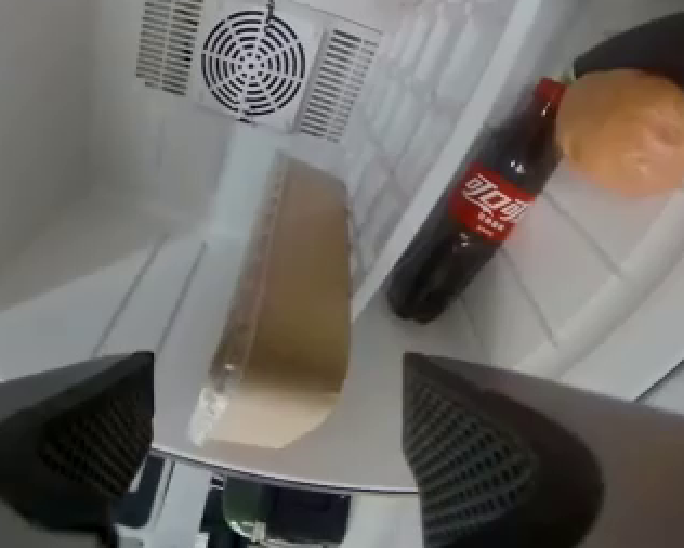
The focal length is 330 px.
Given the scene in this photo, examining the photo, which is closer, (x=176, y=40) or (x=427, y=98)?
(x=427, y=98)

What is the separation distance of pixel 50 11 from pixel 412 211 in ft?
0.849

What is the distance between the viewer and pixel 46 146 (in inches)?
6.89

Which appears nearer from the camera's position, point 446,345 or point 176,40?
point 176,40

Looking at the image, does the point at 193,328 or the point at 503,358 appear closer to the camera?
the point at 193,328

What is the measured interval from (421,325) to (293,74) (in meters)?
0.266

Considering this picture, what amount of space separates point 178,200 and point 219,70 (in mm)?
136

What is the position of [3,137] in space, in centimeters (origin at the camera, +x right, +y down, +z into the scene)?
(-21.8, -7.8, 12.9)

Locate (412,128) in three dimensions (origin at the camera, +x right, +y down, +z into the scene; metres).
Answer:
(0.030, -0.057, 0.125)

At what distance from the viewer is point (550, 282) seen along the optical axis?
0.784 ft

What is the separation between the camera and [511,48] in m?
0.074

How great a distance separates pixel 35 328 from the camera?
17.0 cm

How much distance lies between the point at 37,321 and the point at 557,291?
0.373m

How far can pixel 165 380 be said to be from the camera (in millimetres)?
203

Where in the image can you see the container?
(280, 315)

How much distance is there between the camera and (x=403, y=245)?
120 millimetres

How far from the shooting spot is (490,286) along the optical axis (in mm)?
299

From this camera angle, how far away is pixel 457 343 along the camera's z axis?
0.326 meters

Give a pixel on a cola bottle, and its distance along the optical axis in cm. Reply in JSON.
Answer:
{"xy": [468, 219], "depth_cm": 26.0}
